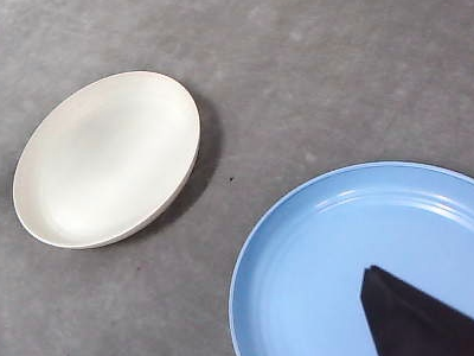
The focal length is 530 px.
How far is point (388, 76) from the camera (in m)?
0.453
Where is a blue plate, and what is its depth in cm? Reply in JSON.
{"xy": [429, 223], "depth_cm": 36.5}
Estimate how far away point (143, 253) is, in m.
0.453
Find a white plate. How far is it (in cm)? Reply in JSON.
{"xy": [107, 160], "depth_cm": 53.0}
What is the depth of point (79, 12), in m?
0.707
